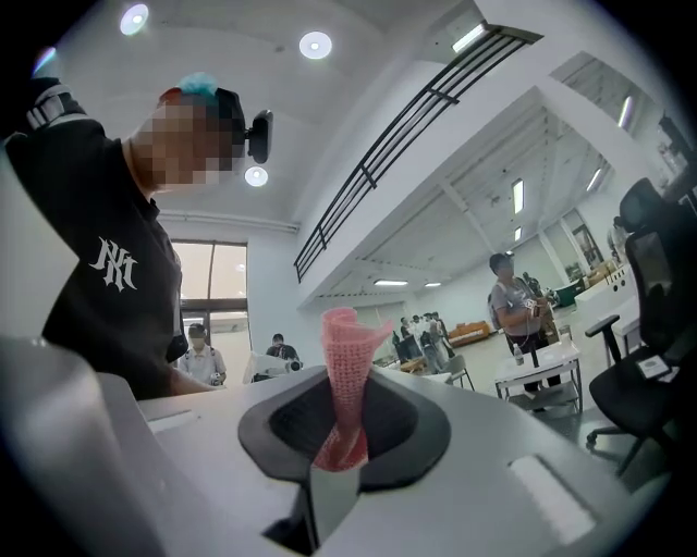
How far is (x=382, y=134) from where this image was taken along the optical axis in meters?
2.019

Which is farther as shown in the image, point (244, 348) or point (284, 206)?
point (284, 206)

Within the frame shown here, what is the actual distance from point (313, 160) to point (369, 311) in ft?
14.915

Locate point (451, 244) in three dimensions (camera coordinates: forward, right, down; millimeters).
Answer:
(3427, 2411, -917)

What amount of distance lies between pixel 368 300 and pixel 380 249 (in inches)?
106.60

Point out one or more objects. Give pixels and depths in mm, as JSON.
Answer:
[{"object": "pink cloth", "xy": [350, 374], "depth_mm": 82}]

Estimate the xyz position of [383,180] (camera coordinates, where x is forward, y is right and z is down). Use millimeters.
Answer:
(1877, 459, -1321)

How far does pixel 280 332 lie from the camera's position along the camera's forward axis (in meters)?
3.526

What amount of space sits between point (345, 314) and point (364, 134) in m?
3.726

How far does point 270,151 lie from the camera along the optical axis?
9.051ft

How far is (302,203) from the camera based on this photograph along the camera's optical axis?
4.159m

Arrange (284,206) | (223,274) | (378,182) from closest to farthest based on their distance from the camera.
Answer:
(378,182) → (223,274) → (284,206)

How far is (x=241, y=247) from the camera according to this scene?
13.300 ft

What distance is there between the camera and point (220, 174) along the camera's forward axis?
2.802 meters

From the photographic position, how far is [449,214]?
244.1 cm

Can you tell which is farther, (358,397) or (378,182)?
(378,182)

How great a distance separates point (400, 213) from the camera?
188.3 cm

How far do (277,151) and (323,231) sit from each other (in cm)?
205.8
